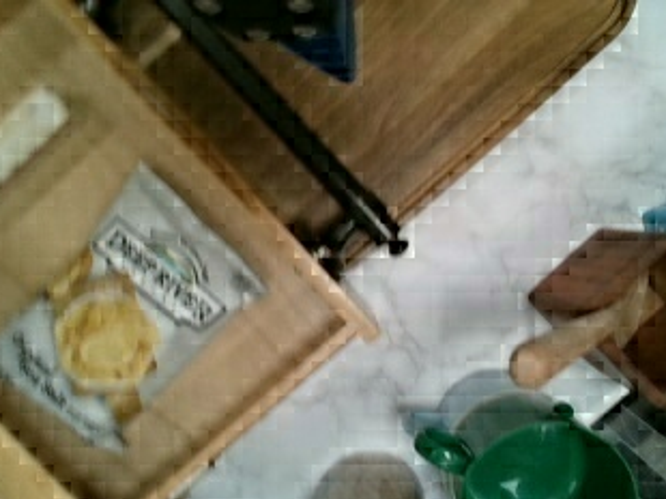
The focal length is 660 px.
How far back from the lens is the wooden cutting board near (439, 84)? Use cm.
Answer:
51.8 cm
